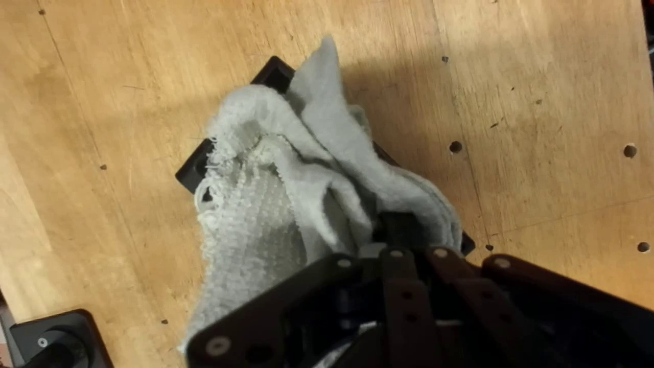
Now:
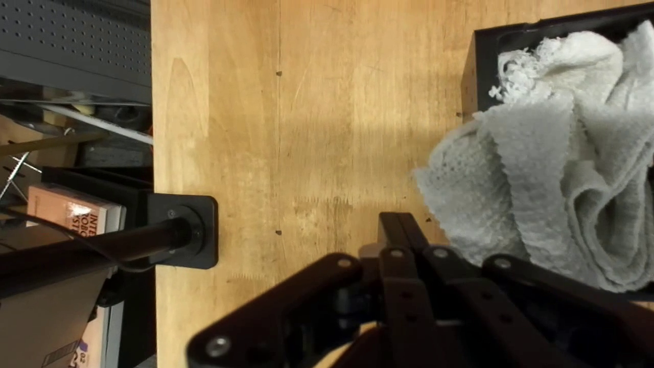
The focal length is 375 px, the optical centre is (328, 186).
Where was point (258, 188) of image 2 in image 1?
[128, 286]
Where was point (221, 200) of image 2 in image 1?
[93, 309]
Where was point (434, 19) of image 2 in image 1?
[238, 77]
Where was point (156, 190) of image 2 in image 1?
[18, 320]
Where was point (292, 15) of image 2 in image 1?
[93, 104]
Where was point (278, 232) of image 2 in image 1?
[164, 321]
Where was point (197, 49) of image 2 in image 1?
[2, 164]
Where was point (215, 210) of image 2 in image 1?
[90, 322]
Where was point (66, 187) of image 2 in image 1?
out of view
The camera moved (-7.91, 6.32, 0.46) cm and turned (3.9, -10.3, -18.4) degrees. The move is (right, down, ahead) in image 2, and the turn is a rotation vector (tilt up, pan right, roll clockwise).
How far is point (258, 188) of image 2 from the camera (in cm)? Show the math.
In image 1: (128, 286)
Lens distortion: small
With the camera's turn undone = (128, 286) rotated by (-3.9, 10.3, 18.4) degrees = (182, 250)
Parallax in x = 182 - 258 = -76 px
Pixels from centre = 182 - 328 = -146 px
Depth = (focal length * move right - pixels from centre * move ahead) / parallax = (375 * (-7.91) - (-146) * 0.46) / (-76) = (-2966.25 - (-67.16)) / (-76) = -2899.09 / (-76) = 38.1 cm
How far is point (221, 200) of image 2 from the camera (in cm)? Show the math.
In image 1: (93, 309)
Lens distortion: small
With the camera's turn undone = (93, 309) rotated by (-3.9, 10.3, 18.4) degrees = (147, 259)
Parallax in x = 147 - 221 = -74 px
Pixels from centre = 147 - 328 = -181 px
Depth = (focal length * move right - pixels from centre * move ahead) / parallax = (375 * (-7.91) - (-181) * 0.46) / (-74) = (-2966.25 - (-83.26)) / (-74) = -2882.99 / (-74) = 39.0 cm
